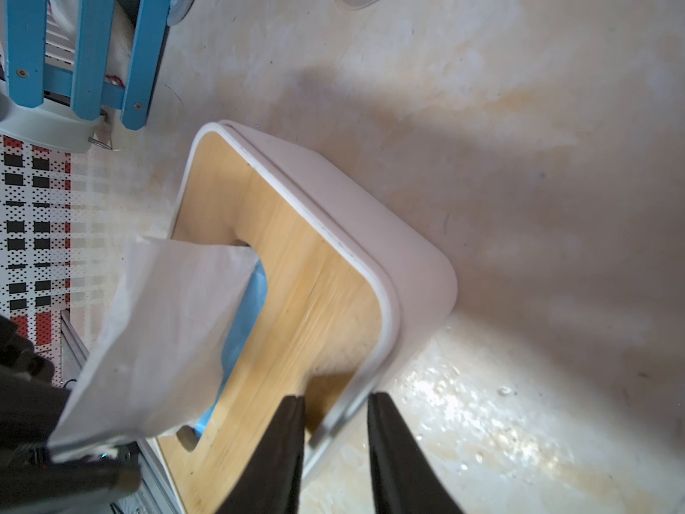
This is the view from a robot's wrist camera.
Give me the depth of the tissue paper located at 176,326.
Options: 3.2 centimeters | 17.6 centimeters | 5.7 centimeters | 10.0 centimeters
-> 10.0 centimeters
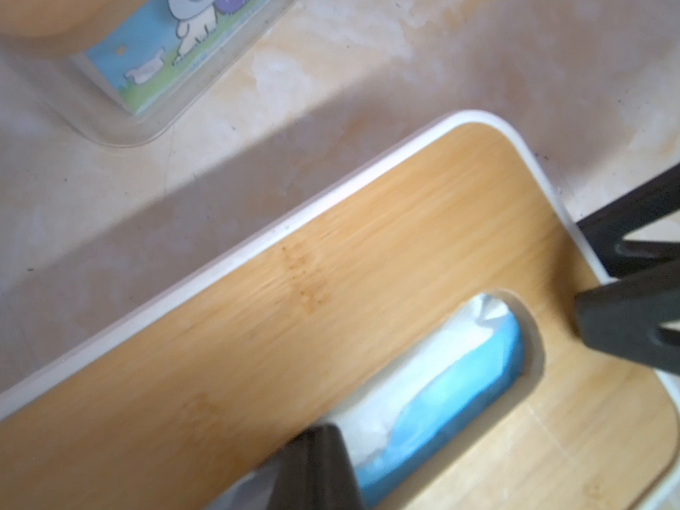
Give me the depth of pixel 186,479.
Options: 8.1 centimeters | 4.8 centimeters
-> 8.1 centimeters
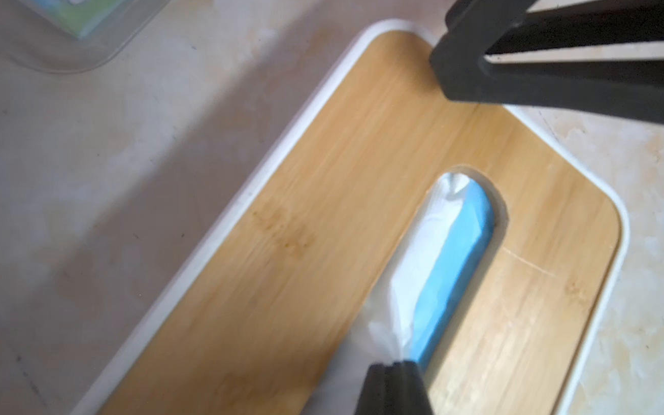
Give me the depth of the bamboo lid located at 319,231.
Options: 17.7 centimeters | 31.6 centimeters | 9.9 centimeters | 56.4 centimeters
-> 9.9 centimeters
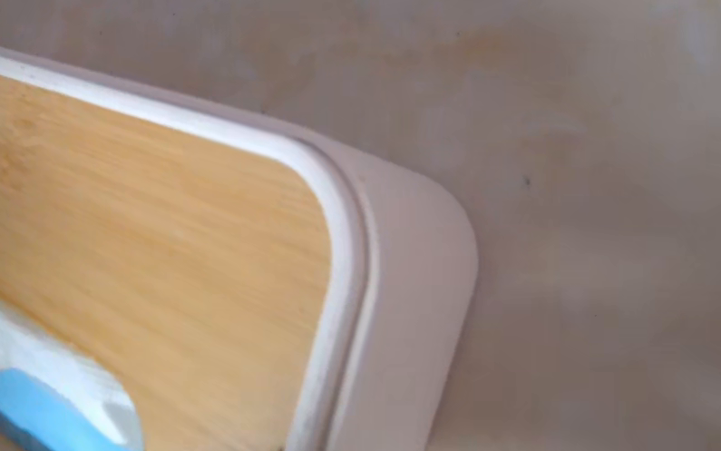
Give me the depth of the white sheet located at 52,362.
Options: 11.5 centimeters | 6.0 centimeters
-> 11.5 centimeters
